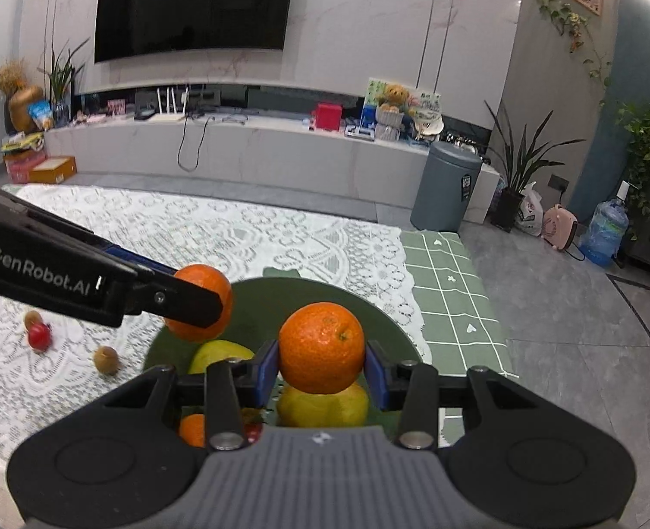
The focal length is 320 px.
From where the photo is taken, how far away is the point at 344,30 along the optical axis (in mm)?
1346

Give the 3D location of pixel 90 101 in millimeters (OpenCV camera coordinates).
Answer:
(-1660, -1173, 1628)

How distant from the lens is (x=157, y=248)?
421 millimetres

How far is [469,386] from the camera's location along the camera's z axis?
3.19 inches

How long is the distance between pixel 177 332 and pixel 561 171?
2321mm

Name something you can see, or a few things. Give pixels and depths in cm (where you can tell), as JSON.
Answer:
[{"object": "green checked cloth", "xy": [448, 291], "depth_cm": 43.2}, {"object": "white lace tablecloth", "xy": [241, 239]}, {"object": "red fruit", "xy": [39, 336]}]

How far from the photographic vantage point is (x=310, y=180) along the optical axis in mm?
1590

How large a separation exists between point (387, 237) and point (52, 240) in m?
0.491

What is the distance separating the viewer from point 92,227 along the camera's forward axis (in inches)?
17.29

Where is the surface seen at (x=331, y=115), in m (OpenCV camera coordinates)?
(0.033, -0.750, 1.506)

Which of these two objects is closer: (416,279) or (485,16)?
(416,279)

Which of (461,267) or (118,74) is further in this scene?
(118,74)

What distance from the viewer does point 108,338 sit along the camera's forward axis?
28.2 cm

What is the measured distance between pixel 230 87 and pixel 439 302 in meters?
1.726

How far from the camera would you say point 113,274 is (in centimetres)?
8.1

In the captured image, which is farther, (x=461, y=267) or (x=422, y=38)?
(x=422, y=38)

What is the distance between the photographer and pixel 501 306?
110.7 centimetres

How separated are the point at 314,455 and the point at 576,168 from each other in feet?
7.857
